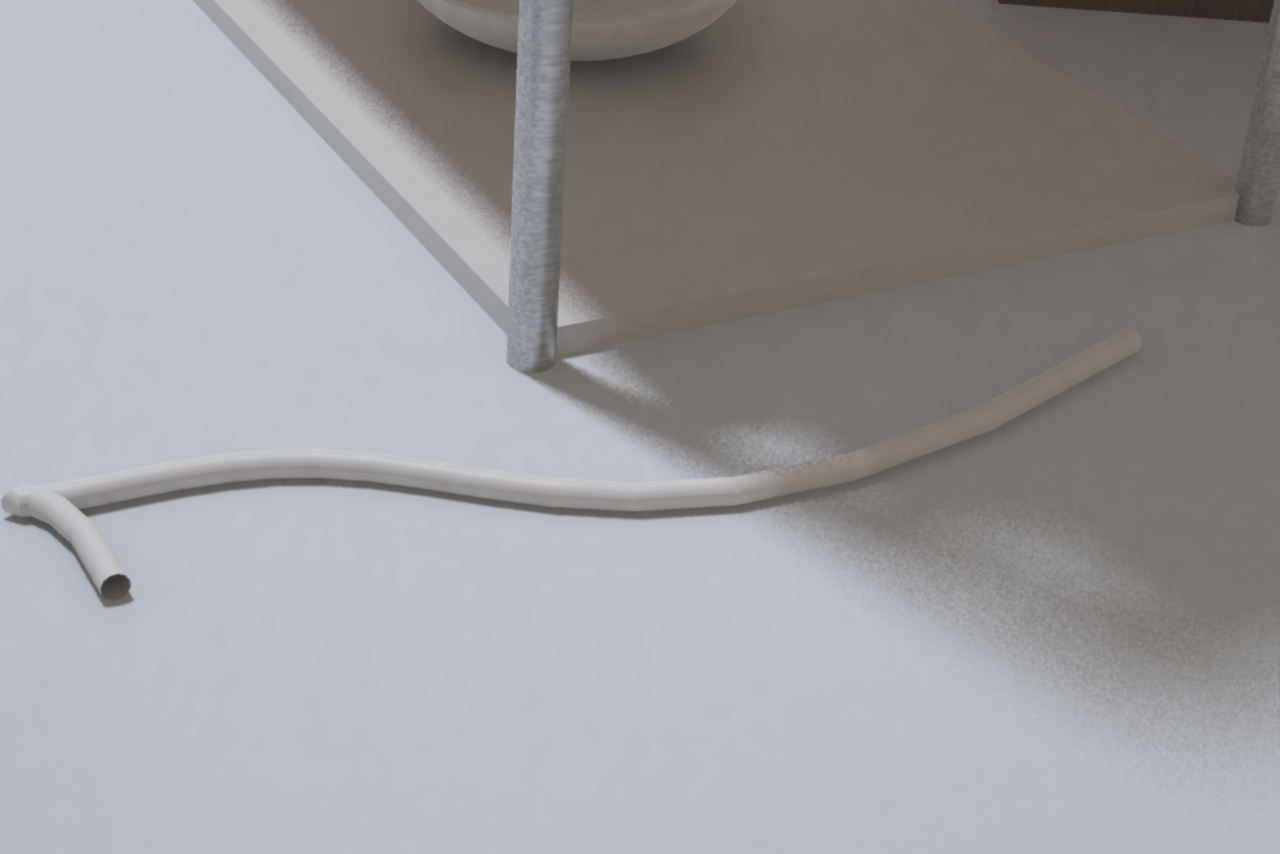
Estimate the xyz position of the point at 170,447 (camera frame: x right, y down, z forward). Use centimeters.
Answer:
(-10.4, 0.5, 51.5)

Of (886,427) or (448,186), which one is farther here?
(448,186)

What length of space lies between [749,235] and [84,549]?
21.0cm

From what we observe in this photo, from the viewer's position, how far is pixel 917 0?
766 millimetres

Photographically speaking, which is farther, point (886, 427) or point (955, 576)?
point (886, 427)

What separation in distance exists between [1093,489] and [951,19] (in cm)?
27.2

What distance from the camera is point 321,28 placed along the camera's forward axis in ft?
2.338

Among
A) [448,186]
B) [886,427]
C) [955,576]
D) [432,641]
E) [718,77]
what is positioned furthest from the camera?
[718,77]

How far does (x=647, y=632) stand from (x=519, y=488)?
5.2 centimetres

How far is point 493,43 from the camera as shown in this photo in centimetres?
68.6

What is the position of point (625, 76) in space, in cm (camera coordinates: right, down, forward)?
(-0.4, -10.5, 69.4)

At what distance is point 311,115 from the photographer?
26.23 inches

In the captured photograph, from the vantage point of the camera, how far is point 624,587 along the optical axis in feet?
1.571

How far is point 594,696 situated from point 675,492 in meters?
0.069

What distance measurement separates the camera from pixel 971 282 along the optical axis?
1.996 feet

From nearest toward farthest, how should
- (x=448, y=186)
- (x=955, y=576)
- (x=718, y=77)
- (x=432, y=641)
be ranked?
(x=432, y=641), (x=955, y=576), (x=448, y=186), (x=718, y=77)

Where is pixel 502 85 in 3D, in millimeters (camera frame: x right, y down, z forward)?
(-40, -101, 683)

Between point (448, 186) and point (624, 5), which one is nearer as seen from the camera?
point (448, 186)

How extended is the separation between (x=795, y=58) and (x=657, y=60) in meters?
0.043

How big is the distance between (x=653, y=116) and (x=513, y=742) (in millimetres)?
281

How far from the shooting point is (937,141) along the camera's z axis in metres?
0.667

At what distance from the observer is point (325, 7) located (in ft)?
2.388

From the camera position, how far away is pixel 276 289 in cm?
58.2
